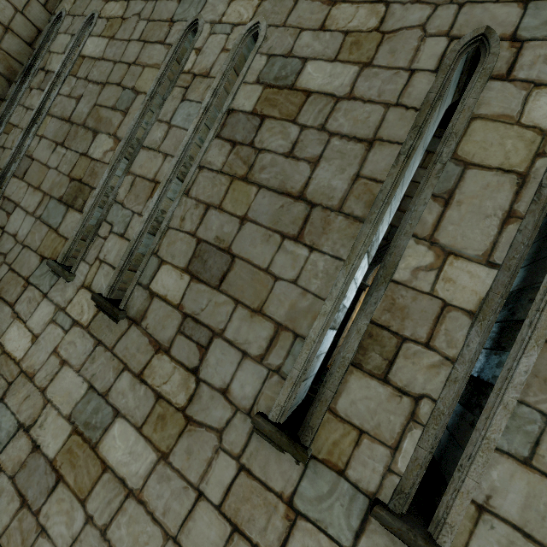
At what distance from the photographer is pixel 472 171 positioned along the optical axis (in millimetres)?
2049

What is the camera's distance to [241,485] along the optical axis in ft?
6.78

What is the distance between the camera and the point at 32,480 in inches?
98.5

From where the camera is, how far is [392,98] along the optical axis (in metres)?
2.37

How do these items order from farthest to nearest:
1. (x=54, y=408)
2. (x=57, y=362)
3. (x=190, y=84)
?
(x=190, y=84)
(x=57, y=362)
(x=54, y=408)

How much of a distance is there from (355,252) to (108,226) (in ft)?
9.34

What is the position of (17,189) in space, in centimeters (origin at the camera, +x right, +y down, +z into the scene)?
(-382, -126, 409)

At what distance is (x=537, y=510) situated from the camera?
1564 mm

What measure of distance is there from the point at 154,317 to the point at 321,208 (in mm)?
1950

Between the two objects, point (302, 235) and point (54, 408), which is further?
point (54, 408)

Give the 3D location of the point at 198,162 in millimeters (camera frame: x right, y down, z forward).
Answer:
(-809, -1197, 2959)

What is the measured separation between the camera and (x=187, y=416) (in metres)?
2.35

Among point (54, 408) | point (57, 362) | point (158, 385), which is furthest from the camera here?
point (57, 362)

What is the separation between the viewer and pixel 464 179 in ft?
6.73

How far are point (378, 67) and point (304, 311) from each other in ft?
7.55

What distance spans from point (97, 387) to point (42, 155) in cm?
358

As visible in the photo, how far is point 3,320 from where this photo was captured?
333 cm

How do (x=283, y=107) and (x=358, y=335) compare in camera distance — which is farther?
(x=283, y=107)

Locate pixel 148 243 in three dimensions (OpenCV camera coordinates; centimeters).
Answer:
(-144, -35, 314)

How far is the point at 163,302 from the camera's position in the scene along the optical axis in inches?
109

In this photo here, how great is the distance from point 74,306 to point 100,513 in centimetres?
200

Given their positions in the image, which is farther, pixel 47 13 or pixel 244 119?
pixel 47 13

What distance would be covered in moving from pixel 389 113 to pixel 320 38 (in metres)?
1.19
